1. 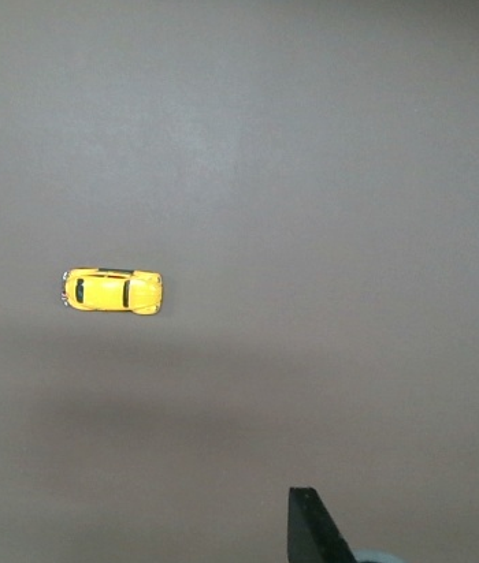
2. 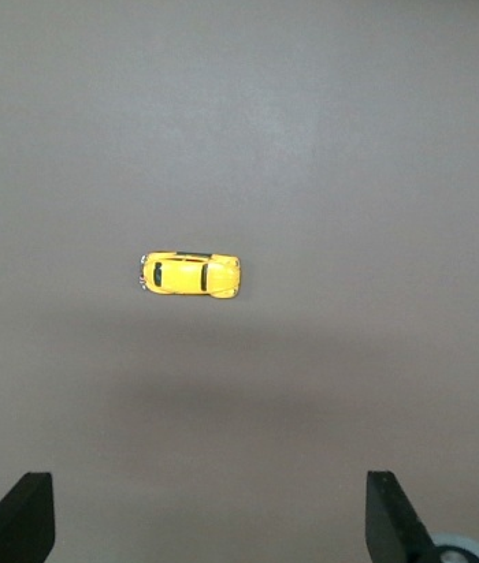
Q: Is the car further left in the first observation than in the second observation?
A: Yes
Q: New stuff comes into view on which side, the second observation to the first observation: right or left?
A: Right
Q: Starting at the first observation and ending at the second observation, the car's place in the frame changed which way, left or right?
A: Right
